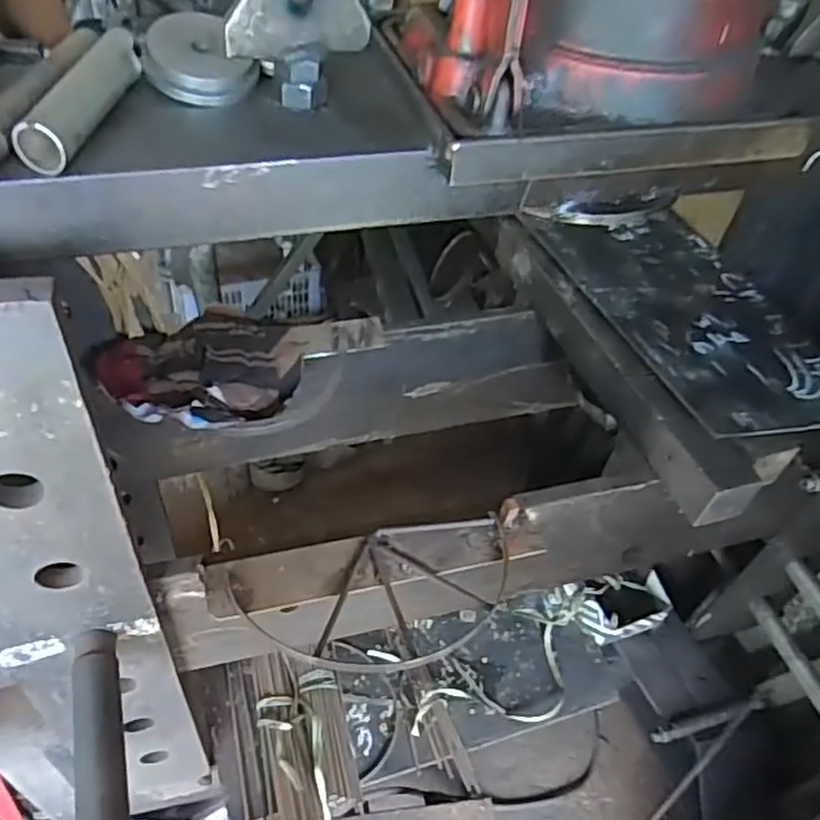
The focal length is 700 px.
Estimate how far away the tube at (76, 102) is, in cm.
39.6
